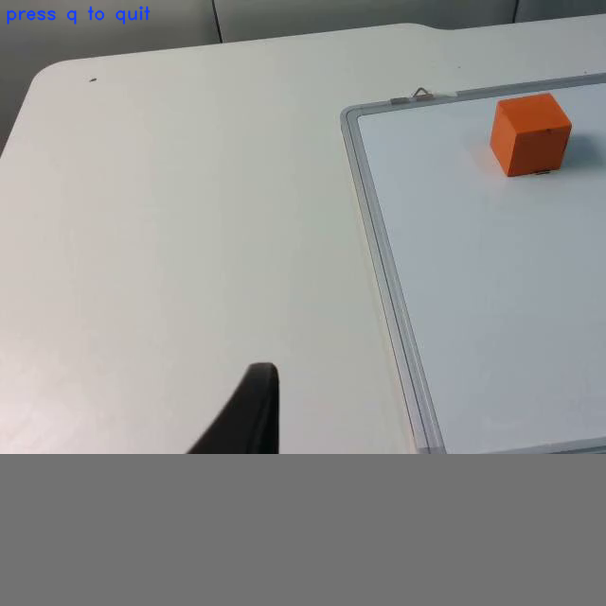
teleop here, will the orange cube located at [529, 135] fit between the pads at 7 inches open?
yes
